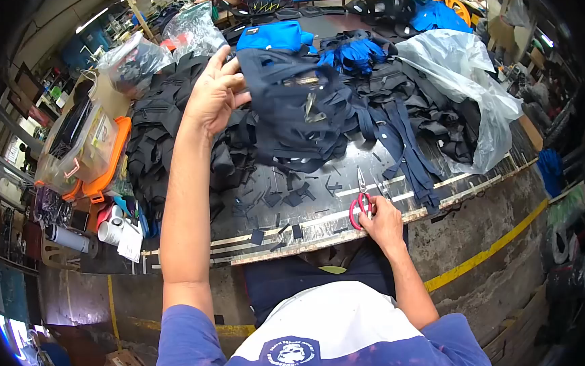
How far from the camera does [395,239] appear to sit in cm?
42.3

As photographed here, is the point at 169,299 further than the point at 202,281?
No

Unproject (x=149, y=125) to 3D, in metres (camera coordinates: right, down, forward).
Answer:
(-0.422, -0.174, 0.487)

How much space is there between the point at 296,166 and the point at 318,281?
0.337 meters

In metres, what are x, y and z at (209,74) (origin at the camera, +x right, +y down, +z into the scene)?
(-0.129, -0.172, 0.275)

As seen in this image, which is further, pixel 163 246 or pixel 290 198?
pixel 290 198

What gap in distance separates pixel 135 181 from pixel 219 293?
37.47 inches

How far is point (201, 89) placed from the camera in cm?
25.6

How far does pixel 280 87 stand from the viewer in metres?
0.327

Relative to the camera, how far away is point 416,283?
0.359 m

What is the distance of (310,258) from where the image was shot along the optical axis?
112.9 centimetres

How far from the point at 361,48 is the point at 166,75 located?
0.765 metres

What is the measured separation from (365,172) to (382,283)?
1.096ft

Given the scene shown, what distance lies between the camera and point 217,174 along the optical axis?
1.818 feet

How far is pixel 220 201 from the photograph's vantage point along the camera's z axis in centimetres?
58.2

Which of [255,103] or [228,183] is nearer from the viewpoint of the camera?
[255,103]

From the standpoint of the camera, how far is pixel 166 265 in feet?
0.891

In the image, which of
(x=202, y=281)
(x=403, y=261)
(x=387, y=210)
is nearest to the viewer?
(x=202, y=281)

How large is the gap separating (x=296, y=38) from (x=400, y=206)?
0.707 meters

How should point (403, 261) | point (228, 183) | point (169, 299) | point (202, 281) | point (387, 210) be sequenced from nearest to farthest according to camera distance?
point (169, 299) → point (202, 281) → point (403, 261) → point (387, 210) → point (228, 183)

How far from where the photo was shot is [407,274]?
14.85 inches

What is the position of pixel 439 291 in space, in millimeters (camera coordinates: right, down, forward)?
(955, 680, 939)

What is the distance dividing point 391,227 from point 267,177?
382mm
